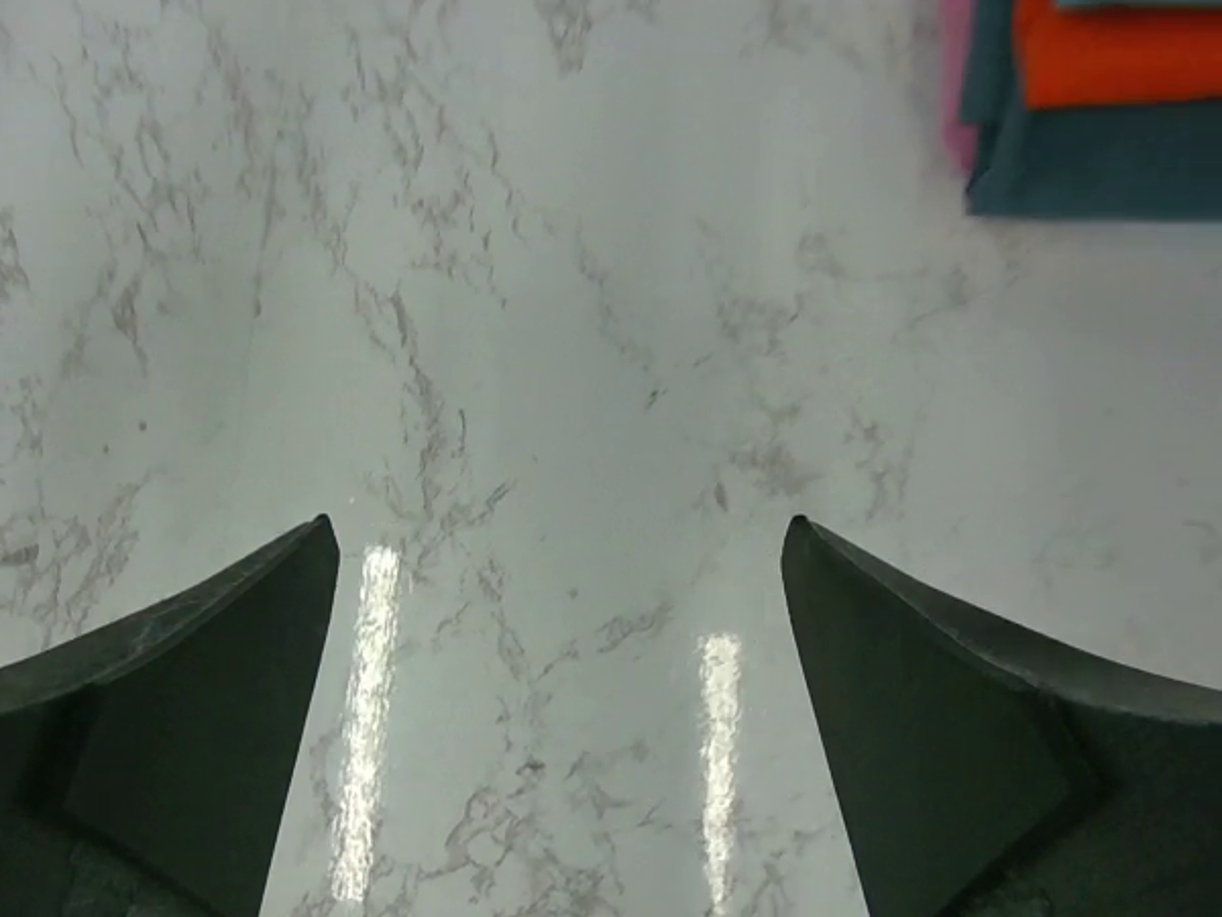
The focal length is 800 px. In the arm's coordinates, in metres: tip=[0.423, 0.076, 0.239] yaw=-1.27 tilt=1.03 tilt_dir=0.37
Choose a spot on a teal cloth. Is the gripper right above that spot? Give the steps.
Teal cloth: at (1111, 162)
Going straight down, the gripper lands at: (616, 551)
Offset right in the picture ≈ 0.186 m
Offset up in the picture ≈ 0.136 m
Picture right, in the arm's axes = (cos(yaw), sin(yaw)) = (cos(-1.27), sin(-1.27)) = (0.296, -0.955)
Picture up, in the arm's axes = (-sin(yaw), cos(yaw)) = (0.955, 0.296)
Move = offset right × picture right + offset up × picture up = 0.186 × (0.296, -0.955) + 0.136 × (0.955, 0.296) = (0.185, -0.137) m
Target = tip + move = (0.423, 0.076) + (0.185, -0.137) = (0.608, -0.061) m
Length of the move = √(0.185² + (-0.137)²) = 0.230 m
Lined up (within 0.02 m)? 0.230 ≥ 0.02, so no
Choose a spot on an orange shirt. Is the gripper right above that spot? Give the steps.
Orange shirt: at (1106, 56)
Going straight down, the gripper lands at: (616, 551)
Offset right in the picture ≈ 0.177 m
Offset up in the picture ≈ 0.165 m
Picture right, in the arm's axes = (cos(yaw), sin(yaw)) = (cos(-1.27), sin(-1.27)) = (0.296, -0.955)
Picture up, in the arm's axes = (-sin(yaw), cos(yaw)) = (0.955, 0.296)
Move = offset right × picture right + offset up × picture up = 0.177 × (0.296, -0.955) + 0.165 × (0.955, 0.296) = (0.210, -0.120) m
Target = tip + move = (0.423, 0.076) + (0.210, -0.120) = (0.633, -0.044) m
Length of the move = √(0.210² + (-0.120)²) = 0.242 m
Lined up (within 0.02 m)? 0.242 ≥ 0.02, so no
